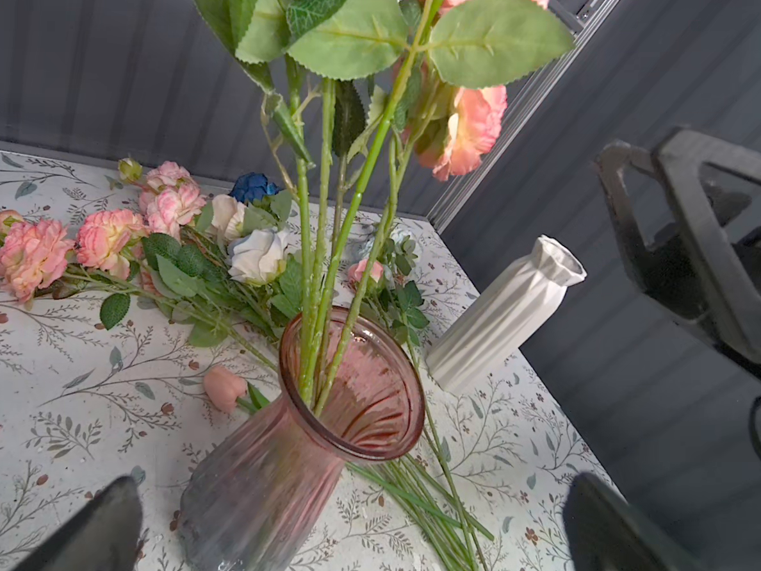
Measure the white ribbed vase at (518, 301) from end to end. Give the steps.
True size ≈ 24.6 cm
Edge pixels: (437, 382), (569, 251)
Size in the image = √((569 − 437)² + (382 − 251)²) = 186 px
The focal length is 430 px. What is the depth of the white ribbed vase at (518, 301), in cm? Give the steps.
Depth = focal length × true size / size in the image = 430 × 24.6 / 186 = 56.9 cm
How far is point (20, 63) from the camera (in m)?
0.501
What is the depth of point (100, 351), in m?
0.411
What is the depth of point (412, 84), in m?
0.214
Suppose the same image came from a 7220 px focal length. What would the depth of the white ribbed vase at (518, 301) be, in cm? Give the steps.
Depth = focal length × true size / size in the image = 7220 × 24.6 / 186 = 954.9 cm
